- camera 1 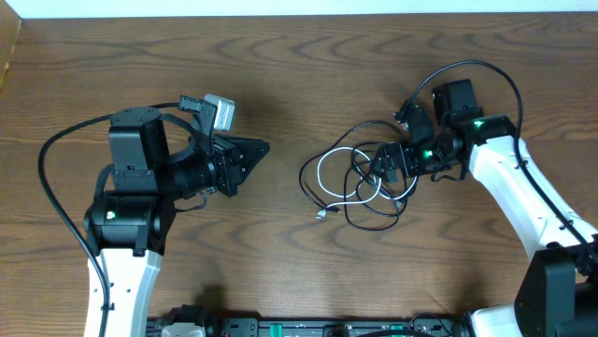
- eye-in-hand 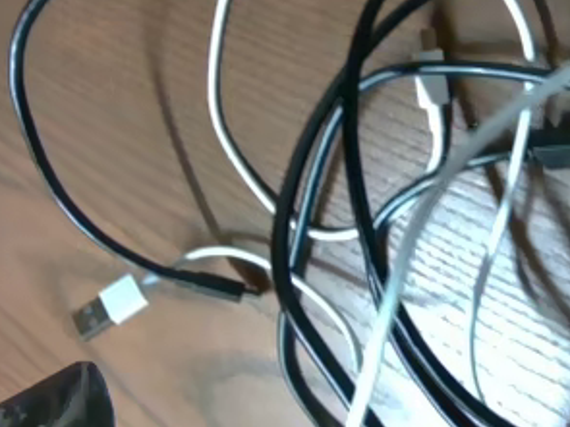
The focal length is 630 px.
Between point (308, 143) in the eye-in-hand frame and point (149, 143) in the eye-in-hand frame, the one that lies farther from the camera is point (149, 143) in the eye-in-hand frame.
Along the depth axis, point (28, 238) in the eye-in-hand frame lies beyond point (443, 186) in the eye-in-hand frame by 139 mm.
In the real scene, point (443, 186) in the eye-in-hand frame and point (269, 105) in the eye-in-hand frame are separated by 74 mm, point to point.
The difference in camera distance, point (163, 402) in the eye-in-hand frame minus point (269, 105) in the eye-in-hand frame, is 66 mm.
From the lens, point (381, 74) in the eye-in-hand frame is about 192 mm away.
